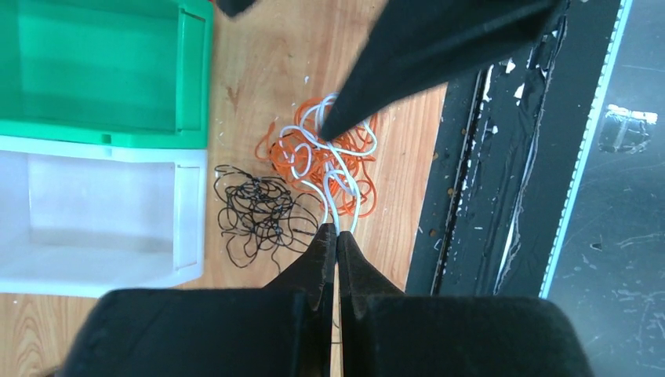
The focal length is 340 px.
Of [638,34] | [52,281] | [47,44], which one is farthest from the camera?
[638,34]

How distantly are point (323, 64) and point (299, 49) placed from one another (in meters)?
0.026

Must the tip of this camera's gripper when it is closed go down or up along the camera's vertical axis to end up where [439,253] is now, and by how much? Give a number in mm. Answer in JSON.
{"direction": "down", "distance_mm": 49}

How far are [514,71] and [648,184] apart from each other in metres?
0.202

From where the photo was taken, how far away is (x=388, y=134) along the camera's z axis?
1.109ft

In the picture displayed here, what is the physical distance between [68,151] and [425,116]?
11.86 inches

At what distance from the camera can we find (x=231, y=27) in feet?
1.008

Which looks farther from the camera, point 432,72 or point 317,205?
point 317,205

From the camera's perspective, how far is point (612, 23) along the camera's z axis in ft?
1.085

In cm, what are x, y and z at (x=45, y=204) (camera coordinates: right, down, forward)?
(-28.1, 1.2, 32.1)

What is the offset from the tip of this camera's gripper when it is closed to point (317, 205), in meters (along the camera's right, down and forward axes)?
(-0.021, -0.005, 0.196)

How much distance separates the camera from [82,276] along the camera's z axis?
26.9 cm

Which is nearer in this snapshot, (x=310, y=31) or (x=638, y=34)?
(x=310, y=31)

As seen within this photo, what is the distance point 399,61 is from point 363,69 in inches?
0.41

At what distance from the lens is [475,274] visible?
0.374 meters

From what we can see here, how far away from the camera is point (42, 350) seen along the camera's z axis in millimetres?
350

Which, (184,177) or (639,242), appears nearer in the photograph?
(184,177)

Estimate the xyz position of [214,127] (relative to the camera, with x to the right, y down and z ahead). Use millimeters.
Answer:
(-119, -61, 323)

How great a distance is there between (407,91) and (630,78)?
37.0cm

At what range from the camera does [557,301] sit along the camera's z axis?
0.389m

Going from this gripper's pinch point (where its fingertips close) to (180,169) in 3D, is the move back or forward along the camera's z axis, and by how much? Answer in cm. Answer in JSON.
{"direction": "forward", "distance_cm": 13.4}

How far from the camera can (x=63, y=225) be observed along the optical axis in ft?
1.069

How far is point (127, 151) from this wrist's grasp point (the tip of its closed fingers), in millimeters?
188

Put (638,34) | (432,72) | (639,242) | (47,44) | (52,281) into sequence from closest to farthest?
(432,72) < (52,281) < (47,44) < (638,34) < (639,242)

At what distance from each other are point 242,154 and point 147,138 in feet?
0.302

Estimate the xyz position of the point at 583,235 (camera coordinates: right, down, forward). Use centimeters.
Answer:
(27.4, 4.8, 37.4)

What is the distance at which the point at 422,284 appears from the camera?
37.7 centimetres
